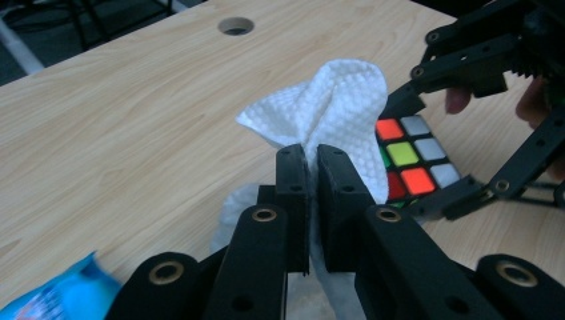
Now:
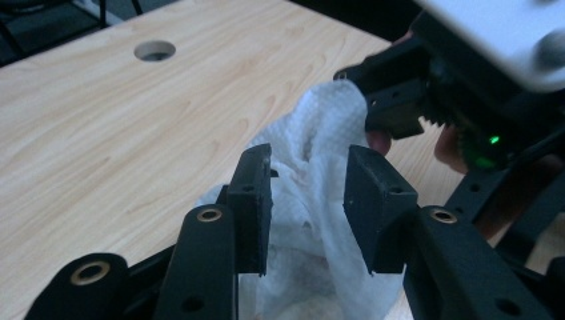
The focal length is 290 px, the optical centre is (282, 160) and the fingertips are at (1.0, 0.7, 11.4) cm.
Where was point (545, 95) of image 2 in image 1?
out of view
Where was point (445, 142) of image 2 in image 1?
[530, 97]
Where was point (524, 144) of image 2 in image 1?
out of view
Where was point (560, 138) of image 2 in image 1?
out of view
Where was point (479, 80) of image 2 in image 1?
out of view
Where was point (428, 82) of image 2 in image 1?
[520, 35]
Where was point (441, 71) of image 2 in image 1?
[535, 24]
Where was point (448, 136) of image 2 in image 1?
[533, 91]
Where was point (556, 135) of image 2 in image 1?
out of view
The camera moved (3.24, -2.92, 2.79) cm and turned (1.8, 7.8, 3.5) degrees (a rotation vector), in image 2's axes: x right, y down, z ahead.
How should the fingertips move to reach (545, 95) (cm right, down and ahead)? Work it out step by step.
Same point in image 1: out of view, so can't triangulate
Depth: about 9.6 cm
Right of the camera = (x - centre x) * depth / focal length = (545 - 282) * 9.6 / 290 = 8.7 cm
Down from the camera = (y - centre y) * depth / focal length = (95 - 160) * 9.6 / 290 = -2.2 cm
Offset = (right, down, depth) - fingertips = (8.7, -2.2, 9.6) - (1.0, 0.7, 11.4) = (7.7, -2.9, -1.8) cm
Between the fingers? no
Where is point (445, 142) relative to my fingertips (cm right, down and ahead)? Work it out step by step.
Same point in image 1: (530, 97)
Lens distortion: small
Without the rotation = (530, 97) rotated by (-1.8, -7.8, -3.5) degrees = (464, 100)
Disparity in y = 100 - 142 = -42 px
Pixels from centre = 100 - 160 = -60 px
Depth = (focal length * move down - pixels from centre * move ahead) / disparity = (290 * (-2.92) - (-60) * 2.79) / (-42) = (-846.8 - (-167.4)) / (-42) = -679.4 / (-42) = 16.2 cm
Right of the camera = (x - centre x) * depth / focal length = (445 - 282) * 16.2 / 290 = 9.1 cm
Down from the camera = (y - centre y) * depth / focal length = (142 - 160) * 16.2 / 290 = -1.0 cm
Offset = (right, down, depth) - fingertips = (9.1, -1.0, 16.2) - (1.0, 0.7, 11.4) = (8.1, -1.7, 4.8) cm
Between the fingers? no
